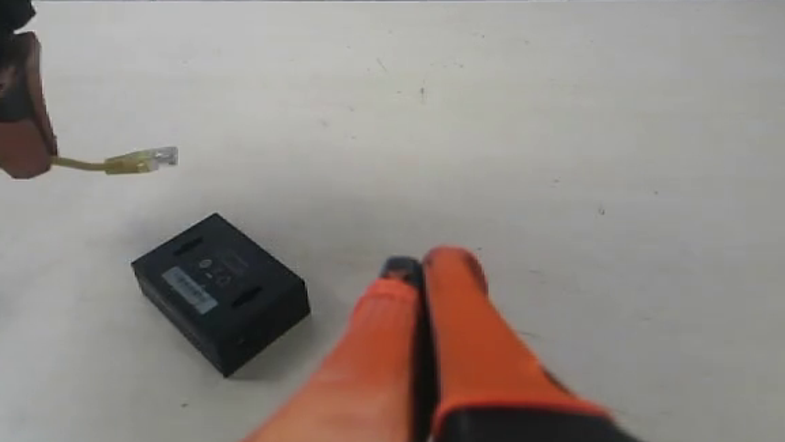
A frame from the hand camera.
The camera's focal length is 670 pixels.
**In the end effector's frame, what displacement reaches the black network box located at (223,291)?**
9.8 cm left, 12.4 cm down and 19.1 cm forward

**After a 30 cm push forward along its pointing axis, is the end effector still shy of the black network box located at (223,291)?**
Nope

